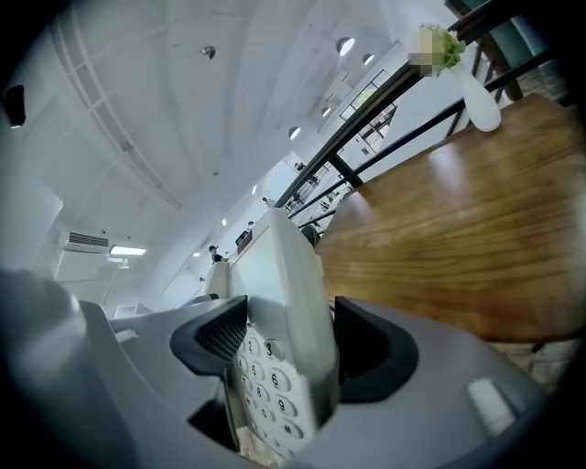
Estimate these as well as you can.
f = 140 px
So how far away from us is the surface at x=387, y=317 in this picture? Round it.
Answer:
roughly 0.05 m
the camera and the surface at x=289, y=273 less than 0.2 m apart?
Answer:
yes
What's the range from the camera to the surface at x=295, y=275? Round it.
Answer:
roughly 0.08 m
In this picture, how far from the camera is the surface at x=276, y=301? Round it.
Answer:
roughly 0.08 m
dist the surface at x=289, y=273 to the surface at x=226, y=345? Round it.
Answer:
roughly 0.06 m
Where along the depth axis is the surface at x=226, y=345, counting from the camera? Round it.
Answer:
roughly 0.06 m
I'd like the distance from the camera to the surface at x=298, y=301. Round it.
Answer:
roughly 0.07 m
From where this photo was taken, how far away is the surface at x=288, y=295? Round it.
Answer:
roughly 0.07 m
